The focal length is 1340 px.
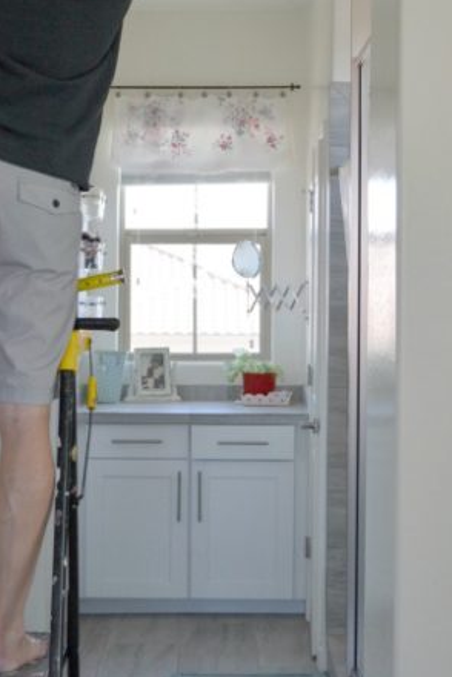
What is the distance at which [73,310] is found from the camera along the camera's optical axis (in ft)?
7.61

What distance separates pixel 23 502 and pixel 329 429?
297 centimetres

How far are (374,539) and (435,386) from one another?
1.67 feet

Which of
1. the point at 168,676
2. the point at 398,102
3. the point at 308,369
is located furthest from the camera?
the point at 308,369

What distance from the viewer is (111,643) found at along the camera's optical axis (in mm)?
5656

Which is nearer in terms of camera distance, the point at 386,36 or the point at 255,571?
the point at 386,36

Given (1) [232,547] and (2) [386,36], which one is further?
(1) [232,547]

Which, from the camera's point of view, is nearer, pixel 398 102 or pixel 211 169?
pixel 398 102

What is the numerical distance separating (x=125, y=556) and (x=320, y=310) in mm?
1550

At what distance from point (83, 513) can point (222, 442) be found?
697 millimetres

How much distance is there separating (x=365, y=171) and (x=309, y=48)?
6.94 ft

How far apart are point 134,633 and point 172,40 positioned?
2872 mm

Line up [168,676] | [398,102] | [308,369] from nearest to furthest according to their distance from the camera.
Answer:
[398,102] < [168,676] < [308,369]

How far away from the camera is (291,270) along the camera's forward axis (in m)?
6.77

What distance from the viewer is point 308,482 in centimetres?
597

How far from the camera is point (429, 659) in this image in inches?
120

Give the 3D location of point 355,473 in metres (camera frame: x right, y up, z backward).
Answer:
(0.46, -0.48, -4.83)

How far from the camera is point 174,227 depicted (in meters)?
6.84

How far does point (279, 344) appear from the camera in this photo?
22.2ft

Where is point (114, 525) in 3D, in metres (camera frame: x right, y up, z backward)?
(-0.50, -0.83, -6.02)

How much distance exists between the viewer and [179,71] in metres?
6.63

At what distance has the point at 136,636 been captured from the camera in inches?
228

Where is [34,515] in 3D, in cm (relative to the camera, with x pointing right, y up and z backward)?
(-33, -30, -232)
